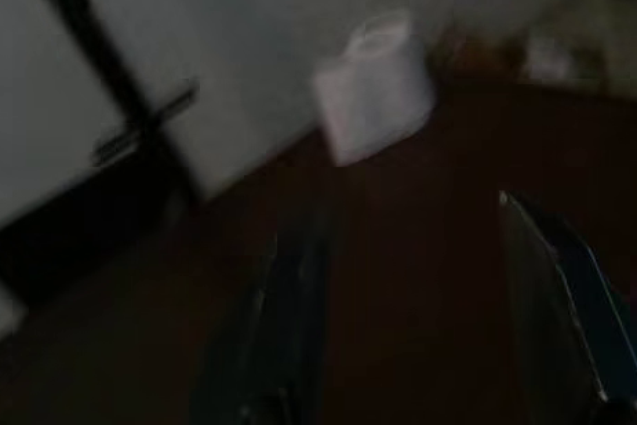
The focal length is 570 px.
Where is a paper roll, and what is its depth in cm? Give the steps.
Pixel: (372, 83)
Edge pixels: (316, 105), (427, 68)
Size in the image = √((427 - 316)² + (105 - 68)²) = 117 px
True size ≈ 11.8 cm
Depth = focal length · true size / size in the image = 570 · 11.8 / 117 = 57.5 cm
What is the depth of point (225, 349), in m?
0.074
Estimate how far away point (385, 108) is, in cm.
55.2
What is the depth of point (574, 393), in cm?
7.2
